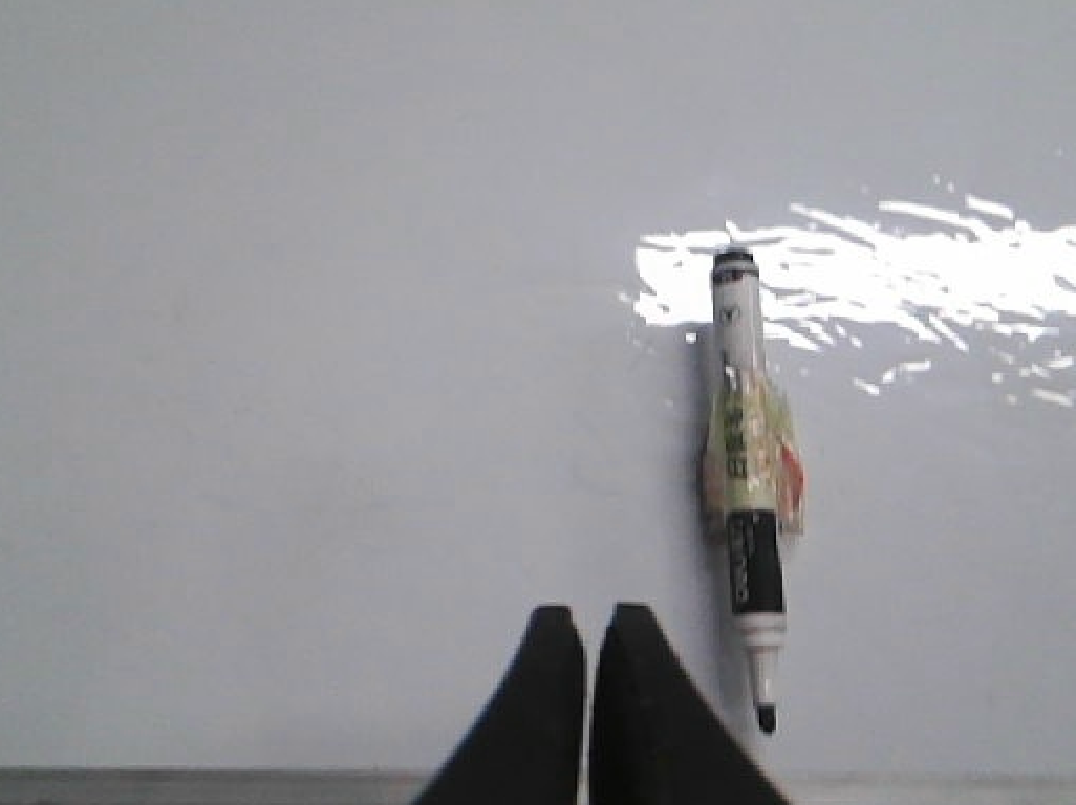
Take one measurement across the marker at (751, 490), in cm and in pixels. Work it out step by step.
Real size ≈ 2.8 cm
Edge pixels: (707, 490), (802, 490)
Apparent size = 802 - 707 = 95 px
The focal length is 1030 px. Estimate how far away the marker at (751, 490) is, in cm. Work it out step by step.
Depth = focal length · real size / apparent size = 1030 · 2.8 / 95 = 30.4 cm
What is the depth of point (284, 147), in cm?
36.0
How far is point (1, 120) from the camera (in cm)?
36.1
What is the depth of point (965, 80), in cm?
37.8
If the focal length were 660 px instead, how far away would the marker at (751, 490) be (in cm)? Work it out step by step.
Depth = focal length · real size / apparent size = 660 · 2.8 / 95 = 19.5 cm
